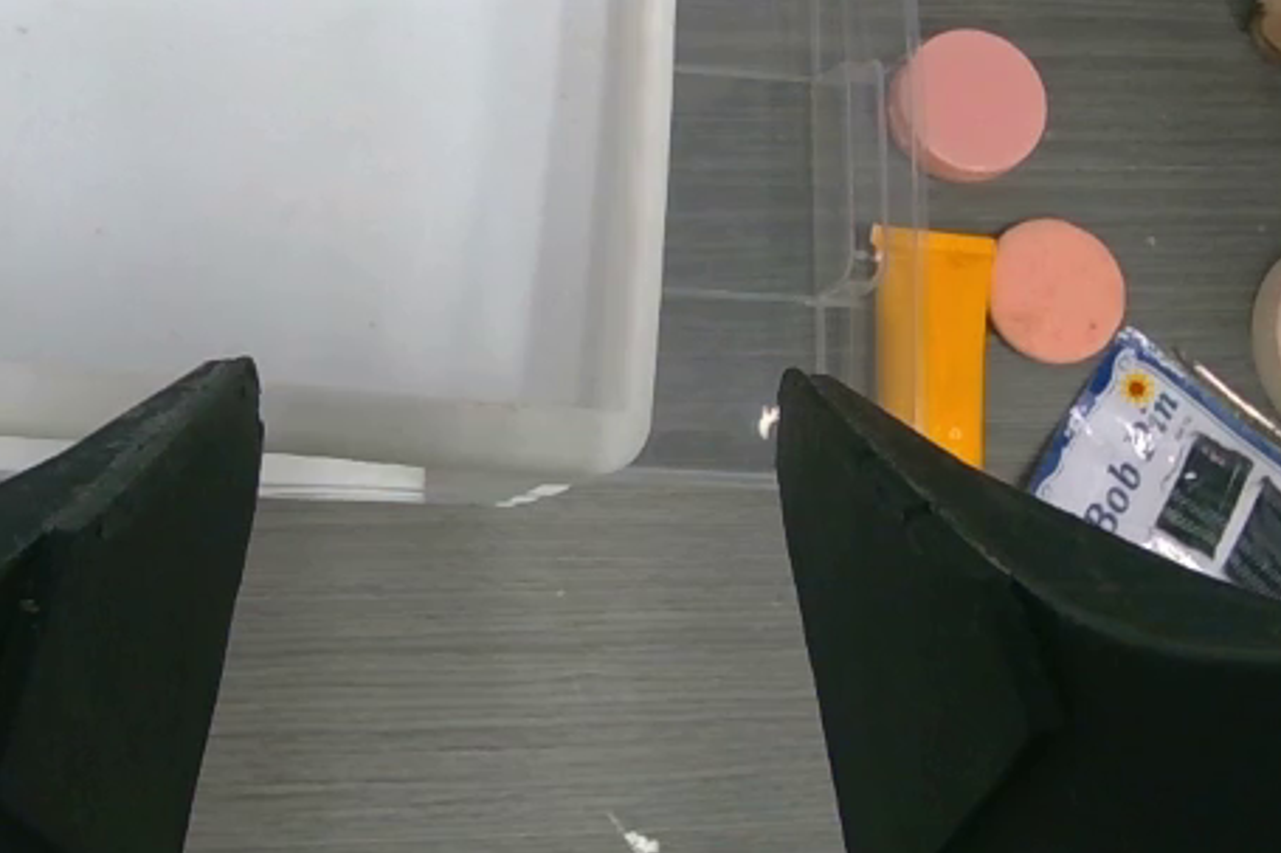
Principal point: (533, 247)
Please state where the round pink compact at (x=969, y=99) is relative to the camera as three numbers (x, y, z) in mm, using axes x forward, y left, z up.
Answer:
439, -157, 53
